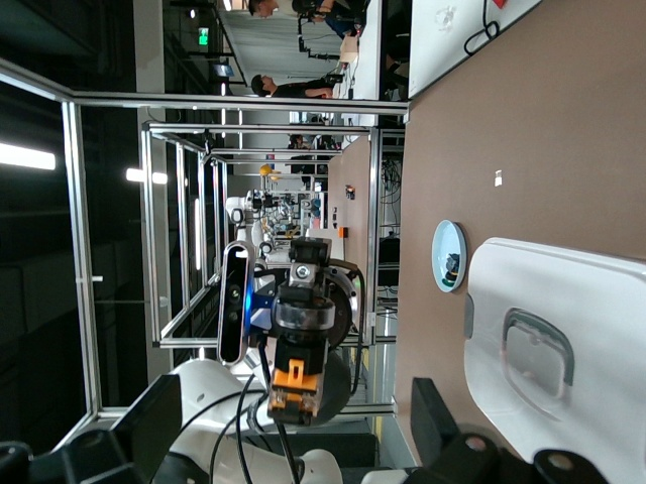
the orange switch near x=300, y=381 depth estimate = 27.6 centimetres
